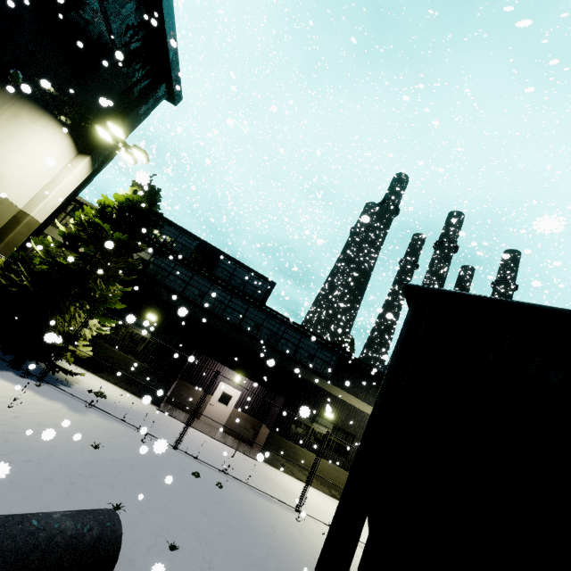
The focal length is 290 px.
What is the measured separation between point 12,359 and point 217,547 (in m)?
9.99

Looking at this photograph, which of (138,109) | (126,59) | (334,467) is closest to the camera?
(126,59)

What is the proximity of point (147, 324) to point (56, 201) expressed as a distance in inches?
391

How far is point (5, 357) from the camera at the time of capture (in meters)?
10.6

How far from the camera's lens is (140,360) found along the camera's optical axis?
15461mm

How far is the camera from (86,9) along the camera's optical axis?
10.7 m

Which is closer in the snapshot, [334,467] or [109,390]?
[109,390]

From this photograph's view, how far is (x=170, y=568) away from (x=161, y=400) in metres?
11.3

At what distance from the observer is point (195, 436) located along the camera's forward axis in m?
13.7

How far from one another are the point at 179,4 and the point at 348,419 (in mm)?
21690

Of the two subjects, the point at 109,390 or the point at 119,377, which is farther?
the point at 119,377

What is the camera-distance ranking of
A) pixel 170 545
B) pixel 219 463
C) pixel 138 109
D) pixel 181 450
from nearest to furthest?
pixel 170 545
pixel 181 450
pixel 219 463
pixel 138 109

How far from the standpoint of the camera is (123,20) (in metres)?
12.1

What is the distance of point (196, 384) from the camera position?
58.1 feet

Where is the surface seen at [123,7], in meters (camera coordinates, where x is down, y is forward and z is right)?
(-11.52, 11.84, -6.71)

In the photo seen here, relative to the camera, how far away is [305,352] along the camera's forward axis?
1803 centimetres

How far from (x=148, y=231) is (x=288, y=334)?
9.91 m

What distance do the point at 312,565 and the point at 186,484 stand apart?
4.10 meters

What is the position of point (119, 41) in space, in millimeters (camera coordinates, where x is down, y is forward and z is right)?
(-10724, 12547, -7273)

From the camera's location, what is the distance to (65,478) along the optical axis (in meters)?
5.86

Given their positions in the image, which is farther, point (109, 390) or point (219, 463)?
point (109, 390)

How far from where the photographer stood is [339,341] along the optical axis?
131 ft

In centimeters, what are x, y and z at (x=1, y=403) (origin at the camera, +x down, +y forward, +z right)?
(305, 736, -732)
